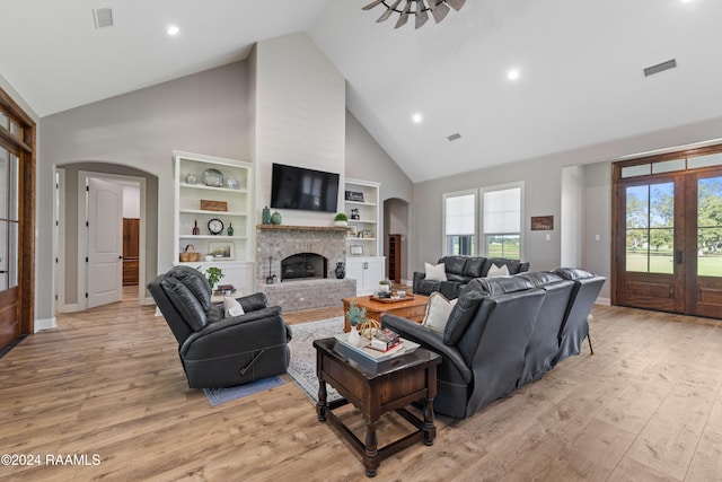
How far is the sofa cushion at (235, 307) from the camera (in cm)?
289.8
